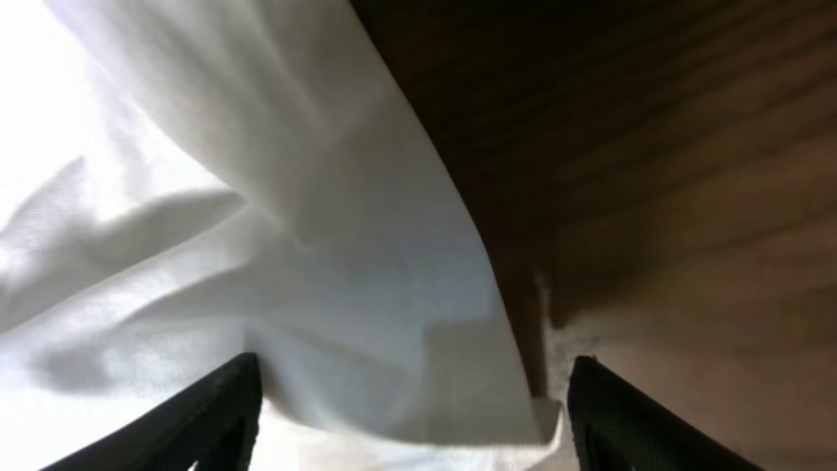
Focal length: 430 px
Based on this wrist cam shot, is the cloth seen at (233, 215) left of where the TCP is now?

Yes.

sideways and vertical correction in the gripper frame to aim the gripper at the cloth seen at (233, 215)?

1.7 inches to the left / 1.3 inches up.

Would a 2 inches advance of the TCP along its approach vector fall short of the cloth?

No.

